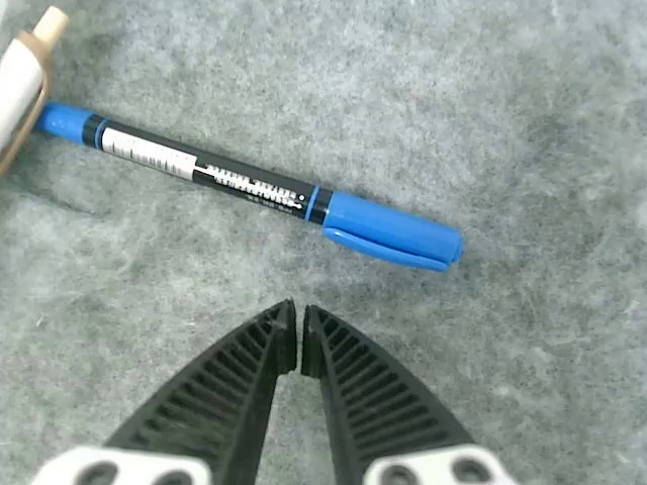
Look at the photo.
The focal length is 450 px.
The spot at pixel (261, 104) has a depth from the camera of 142 millimetres.
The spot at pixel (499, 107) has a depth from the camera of 143 millimetres.
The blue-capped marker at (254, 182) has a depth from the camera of 127 millimetres.
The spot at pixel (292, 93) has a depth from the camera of 142 millimetres.
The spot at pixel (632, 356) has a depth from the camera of 136 millimetres.
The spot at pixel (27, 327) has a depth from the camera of 133 millimetres.
